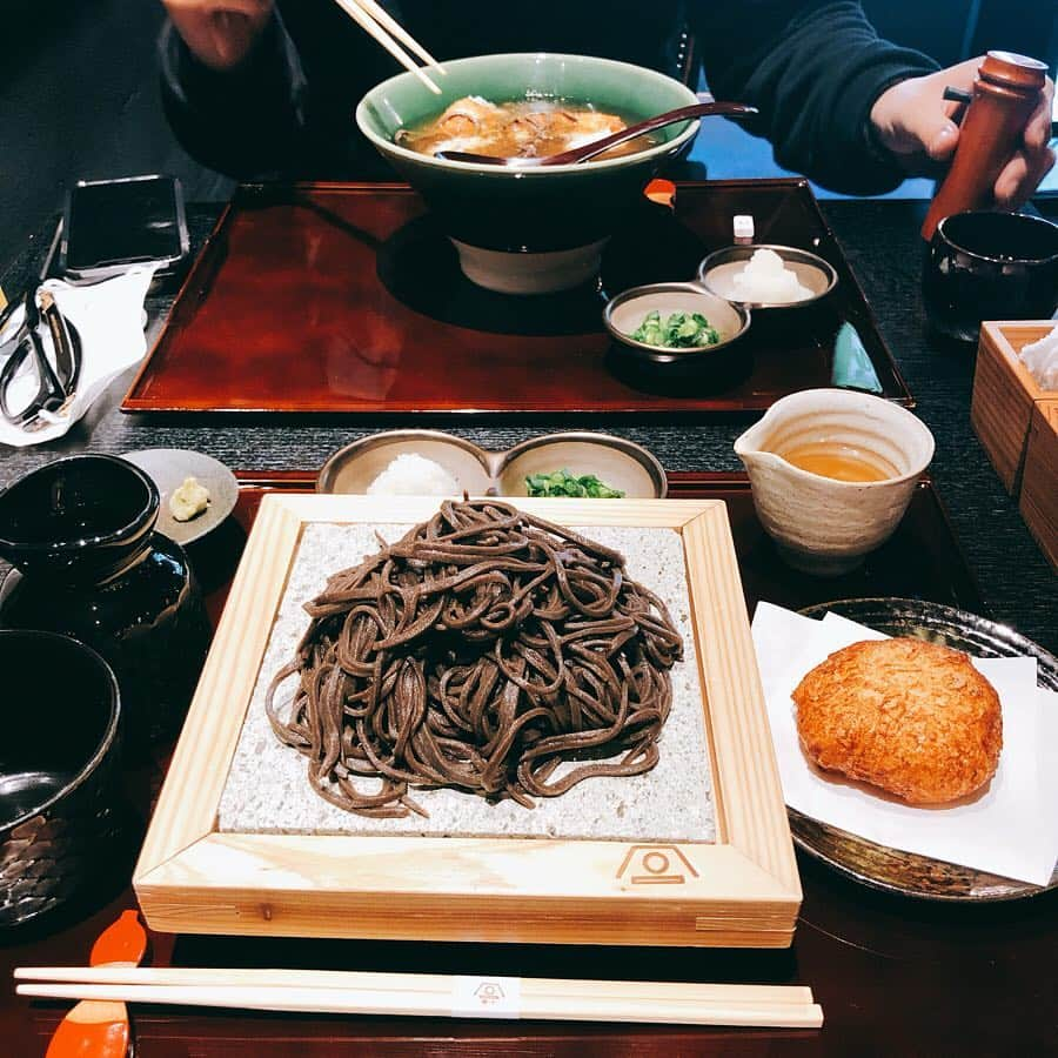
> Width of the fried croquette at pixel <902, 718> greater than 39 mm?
Yes
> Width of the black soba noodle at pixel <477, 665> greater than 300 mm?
No
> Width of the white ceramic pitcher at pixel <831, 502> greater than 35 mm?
Yes
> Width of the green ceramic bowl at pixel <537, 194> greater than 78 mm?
Yes
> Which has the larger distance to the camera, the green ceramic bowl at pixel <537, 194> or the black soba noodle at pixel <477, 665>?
The green ceramic bowl
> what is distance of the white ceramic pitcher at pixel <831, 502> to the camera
Approx. 23.4 in
